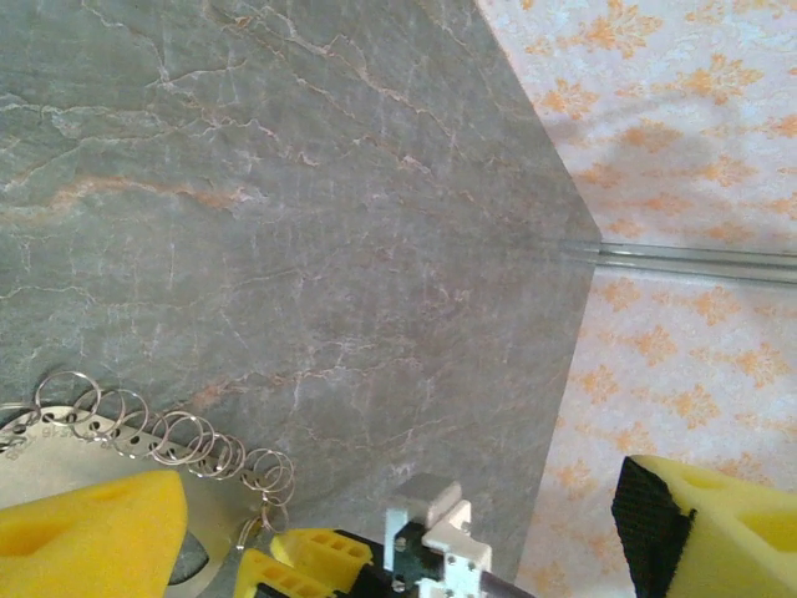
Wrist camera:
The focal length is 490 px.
<question>Determine the left-right offset of the coil seen at 189,442 from the fingertips.</question>
<answer>left: 4.2 inches</answer>
<question>With respect to the gripper, is the metal plate seen at 54,464 located on the left or on the right?</question>
<answer>left</answer>
